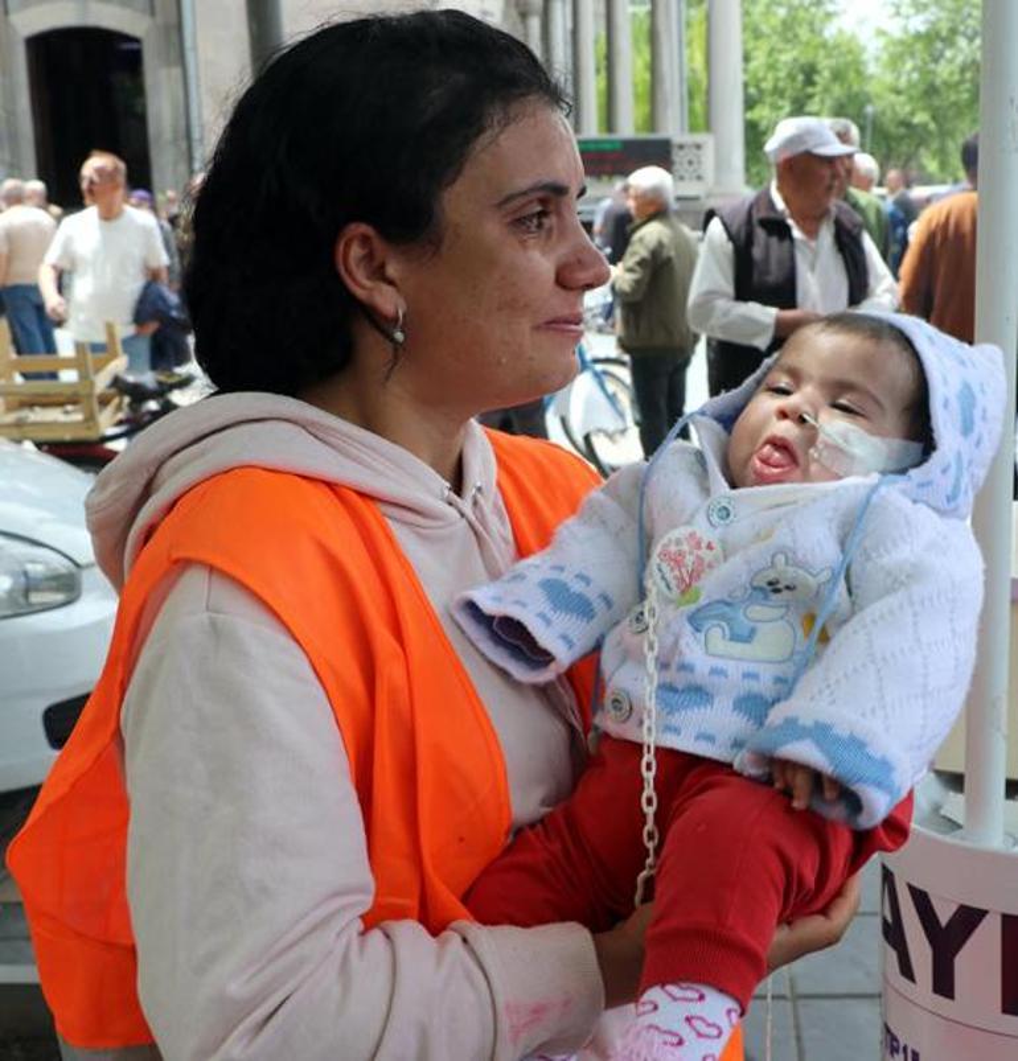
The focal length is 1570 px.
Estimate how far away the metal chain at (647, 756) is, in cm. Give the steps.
Opposite edges: (653, 569), (643, 903)
Actual size: about 34.8 cm
Apparent size = sqrt((653 - 643)^2 + (903 - 569)^2) = 334 px
Distance = focal length * actual size / apparent size = 1570 * 34.8 / 334 = 163.6 cm
